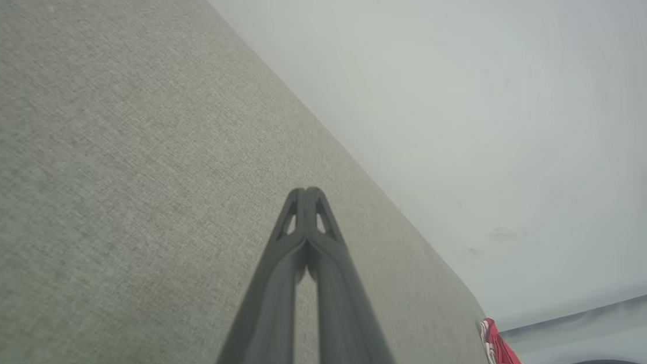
In this photo, does the point at x=468, y=307 lie less than 100 cm from the point the shot was taken from? (Y/N)

Y

Could you estimate how far the point at x=358, y=15 is from the camera in centimetres? No need to be exact.

54

Pick the farther one: the point at x=480, y=86 or the point at x=152, y=76.

point at x=480, y=86

please estimate depth for the point at x=177, y=110
(Unit: centimetres) No need to be exact.

22

between the point at x=326, y=116 and the point at x=502, y=213 which is further from camera

point at x=502, y=213

